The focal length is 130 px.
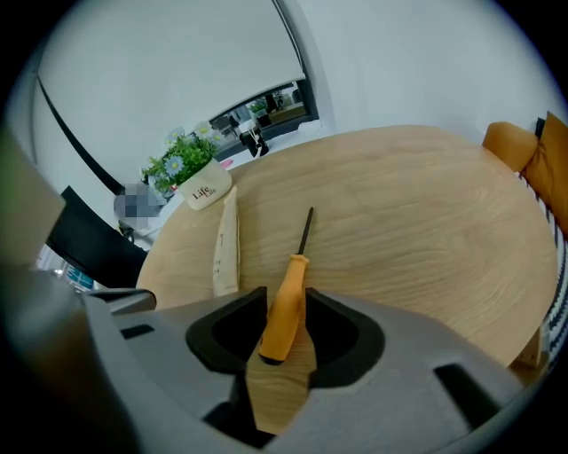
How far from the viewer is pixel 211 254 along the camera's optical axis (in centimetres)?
19.1

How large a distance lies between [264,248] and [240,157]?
0.64 m

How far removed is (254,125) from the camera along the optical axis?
18.45 inches

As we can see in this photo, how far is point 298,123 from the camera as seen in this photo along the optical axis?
0.61 metres

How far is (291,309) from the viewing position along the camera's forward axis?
10.7cm

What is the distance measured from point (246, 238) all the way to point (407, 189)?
0.780 ft

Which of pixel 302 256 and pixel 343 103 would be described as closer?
pixel 302 256

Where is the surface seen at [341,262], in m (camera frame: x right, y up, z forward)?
(0.055, -0.040, 0.124)

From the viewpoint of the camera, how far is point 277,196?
22.1 centimetres

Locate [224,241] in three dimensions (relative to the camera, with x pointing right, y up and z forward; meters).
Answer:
(-0.076, -0.024, 0.158)

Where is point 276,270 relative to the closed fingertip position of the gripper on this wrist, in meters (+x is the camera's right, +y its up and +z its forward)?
(-0.003, 0.001, 0.036)

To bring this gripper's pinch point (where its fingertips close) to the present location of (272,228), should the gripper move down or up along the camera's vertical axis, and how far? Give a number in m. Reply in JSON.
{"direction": "up", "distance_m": 0.045}

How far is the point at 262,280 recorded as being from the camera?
5.48 inches

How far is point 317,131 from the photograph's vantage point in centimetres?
52.8

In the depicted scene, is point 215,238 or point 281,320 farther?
point 215,238

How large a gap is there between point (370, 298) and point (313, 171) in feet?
0.69

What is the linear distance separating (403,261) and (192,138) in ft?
1.21

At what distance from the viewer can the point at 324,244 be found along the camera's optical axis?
0.14 m

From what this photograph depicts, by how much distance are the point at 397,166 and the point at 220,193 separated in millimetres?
351

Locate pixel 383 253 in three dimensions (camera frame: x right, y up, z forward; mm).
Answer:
(97, -30, 113)

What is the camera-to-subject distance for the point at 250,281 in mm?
143

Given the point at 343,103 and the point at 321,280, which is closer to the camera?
the point at 321,280

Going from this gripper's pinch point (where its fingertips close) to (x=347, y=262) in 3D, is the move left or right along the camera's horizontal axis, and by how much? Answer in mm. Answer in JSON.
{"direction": "right", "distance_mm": 68}

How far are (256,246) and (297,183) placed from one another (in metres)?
0.13

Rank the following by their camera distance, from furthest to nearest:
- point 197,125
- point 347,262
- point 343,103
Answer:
point 343,103
point 197,125
point 347,262

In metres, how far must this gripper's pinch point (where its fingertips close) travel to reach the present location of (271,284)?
0.03

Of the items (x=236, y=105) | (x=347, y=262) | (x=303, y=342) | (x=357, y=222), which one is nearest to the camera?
(x=303, y=342)
